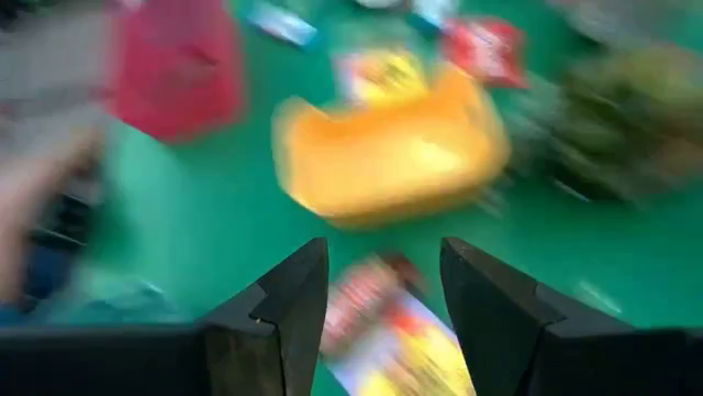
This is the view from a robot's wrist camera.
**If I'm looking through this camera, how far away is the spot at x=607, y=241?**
Approx. 25.4 cm.

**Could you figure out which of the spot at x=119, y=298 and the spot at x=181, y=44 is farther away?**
The spot at x=181, y=44.

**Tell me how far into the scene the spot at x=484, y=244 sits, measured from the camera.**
Approx. 27.2 cm.

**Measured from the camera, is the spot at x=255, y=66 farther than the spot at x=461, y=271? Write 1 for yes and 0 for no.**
1

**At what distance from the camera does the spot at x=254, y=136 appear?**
Approx. 37.1 cm.

